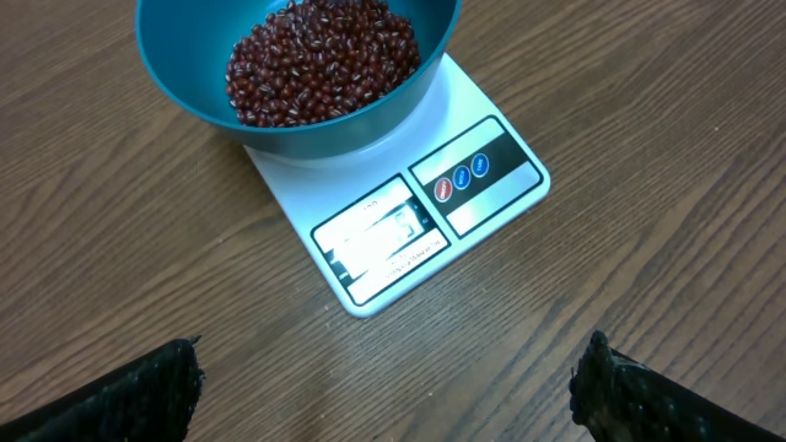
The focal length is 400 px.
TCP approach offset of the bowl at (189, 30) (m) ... 0.190
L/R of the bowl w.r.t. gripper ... left
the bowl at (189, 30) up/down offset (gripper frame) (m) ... up 0.071
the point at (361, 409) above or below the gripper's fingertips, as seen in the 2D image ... below
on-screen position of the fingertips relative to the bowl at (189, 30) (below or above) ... below
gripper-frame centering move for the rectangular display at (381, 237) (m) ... left 0.008 and down 0.044
